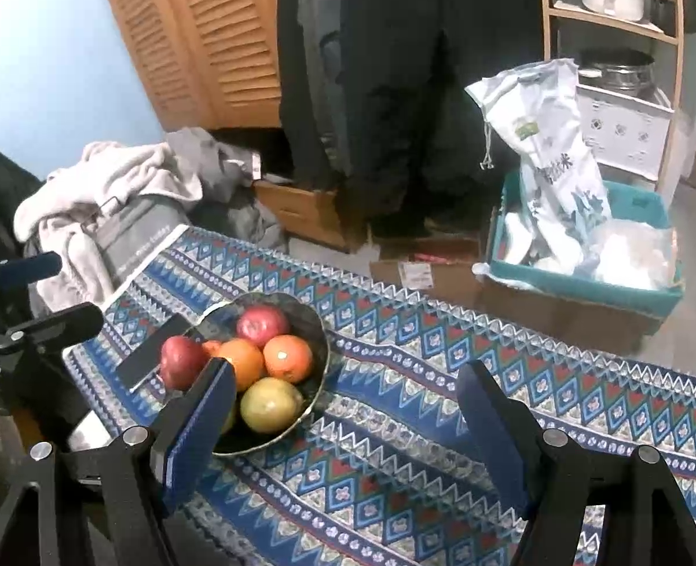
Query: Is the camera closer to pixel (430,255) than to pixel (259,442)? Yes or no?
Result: no
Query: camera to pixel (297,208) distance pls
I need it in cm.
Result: 106.0
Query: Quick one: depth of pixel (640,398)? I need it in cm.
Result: 29.9
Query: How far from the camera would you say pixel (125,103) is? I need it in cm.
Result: 101.1
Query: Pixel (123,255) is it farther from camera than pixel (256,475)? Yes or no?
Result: yes
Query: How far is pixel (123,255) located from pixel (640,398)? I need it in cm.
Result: 92.0
